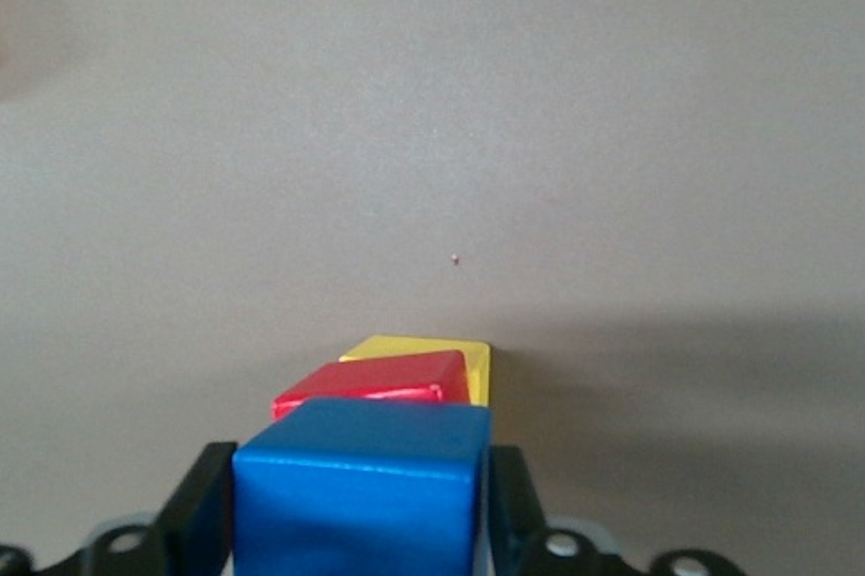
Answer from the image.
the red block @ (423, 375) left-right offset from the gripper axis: right: 13 mm
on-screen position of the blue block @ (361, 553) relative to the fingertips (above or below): below
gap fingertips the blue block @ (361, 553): 33 mm
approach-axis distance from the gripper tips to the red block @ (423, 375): 25 mm
